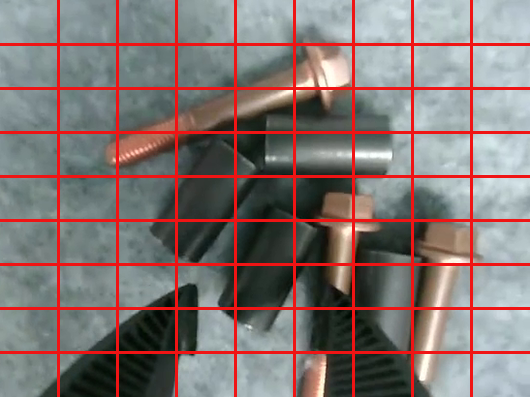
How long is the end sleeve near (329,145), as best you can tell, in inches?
1.3
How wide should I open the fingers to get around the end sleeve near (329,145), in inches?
0.6
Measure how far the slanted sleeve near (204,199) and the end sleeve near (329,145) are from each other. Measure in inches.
1.4
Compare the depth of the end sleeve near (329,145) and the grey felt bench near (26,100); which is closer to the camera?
end sleeve
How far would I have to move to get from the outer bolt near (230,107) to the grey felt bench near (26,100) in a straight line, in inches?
2.6
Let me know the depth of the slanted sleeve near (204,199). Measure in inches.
4.7
